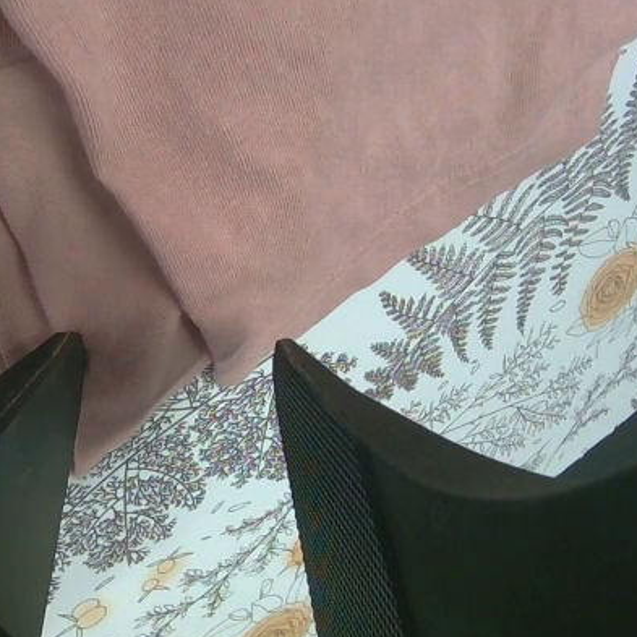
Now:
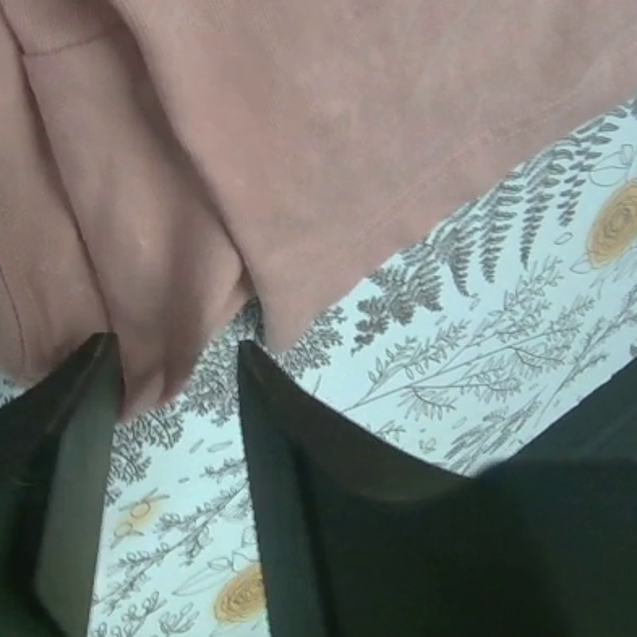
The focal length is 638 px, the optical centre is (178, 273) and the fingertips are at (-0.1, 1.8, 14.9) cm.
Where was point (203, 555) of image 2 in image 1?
[224, 606]
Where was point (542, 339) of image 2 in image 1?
[542, 397]
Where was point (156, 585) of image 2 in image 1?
[180, 636]
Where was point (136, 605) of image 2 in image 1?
out of view
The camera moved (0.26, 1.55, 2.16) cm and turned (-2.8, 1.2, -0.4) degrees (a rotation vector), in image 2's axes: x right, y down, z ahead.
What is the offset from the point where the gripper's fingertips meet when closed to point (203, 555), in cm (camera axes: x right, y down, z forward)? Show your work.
Match in image 1: (224, 606)
Lens distortion: small, but the point shifts too little to triangulate reliably
Estimated depth ≈ 23.7 cm
Right of the camera = (x - centre x) · depth / focal length = (203 - 178) · 23.7 / 638 = 0.9 cm
Down from the camera = (y - centre y) · depth / focal length = (555 - 273) · 23.7 / 638 = 10.5 cm
Offset = (right, down, depth) - fingertips = (0.9, 10.5, 23.7) - (-0.1, 1.8, 14.9) = (1.0, 8.7, 8.8) cm
If I closed now, would that point be between the fingertips? no
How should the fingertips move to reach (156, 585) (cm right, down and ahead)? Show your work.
Match in image 1: (180, 636)
Lens distortion: small, but the point shifts too little to triangulate reliably
Estimated depth ≈ 23.2 cm
Right of the camera ≈ -0.8 cm
Down from the camera ≈ 11.5 cm
Offset = (right, down, depth) - fingertips = (-0.8, 11.5, 23.2) - (-0.1, 1.8, 14.9) = (-0.7, 9.7, 8.3) cm
If I closed now, would that point be between the fingertips? no
